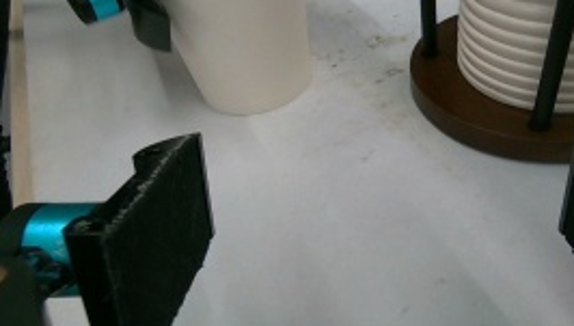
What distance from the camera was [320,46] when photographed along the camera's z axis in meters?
0.25

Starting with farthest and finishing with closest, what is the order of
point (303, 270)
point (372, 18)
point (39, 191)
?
1. point (372, 18)
2. point (39, 191)
3. point (303, 270)

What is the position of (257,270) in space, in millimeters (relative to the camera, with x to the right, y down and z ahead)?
(-9, 34, 151)

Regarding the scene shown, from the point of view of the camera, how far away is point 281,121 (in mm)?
208

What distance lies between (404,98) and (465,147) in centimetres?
4.1

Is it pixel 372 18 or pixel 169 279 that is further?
pixel 372 18

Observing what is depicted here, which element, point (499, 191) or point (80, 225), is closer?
point (80, 225)

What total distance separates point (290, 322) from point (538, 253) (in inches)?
3.00

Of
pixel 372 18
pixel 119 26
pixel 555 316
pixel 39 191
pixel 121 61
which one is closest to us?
pixel 555 316

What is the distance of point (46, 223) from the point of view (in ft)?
0.27

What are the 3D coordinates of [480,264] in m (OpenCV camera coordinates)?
(0.058, 0.030, 0.132)

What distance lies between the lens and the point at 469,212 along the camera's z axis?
148 mm

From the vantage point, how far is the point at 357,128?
0.633 ft

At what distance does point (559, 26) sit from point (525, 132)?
38 mm

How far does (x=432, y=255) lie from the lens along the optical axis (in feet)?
0.46

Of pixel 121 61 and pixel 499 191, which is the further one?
pixel 121 61

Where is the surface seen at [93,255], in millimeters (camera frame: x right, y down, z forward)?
(-27, 13, 70)

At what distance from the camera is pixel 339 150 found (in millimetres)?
185

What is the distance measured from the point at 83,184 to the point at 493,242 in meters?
0.16

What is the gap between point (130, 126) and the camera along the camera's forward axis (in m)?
0.23

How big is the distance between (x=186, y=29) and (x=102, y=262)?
140mm

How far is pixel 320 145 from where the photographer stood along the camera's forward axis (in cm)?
18.9
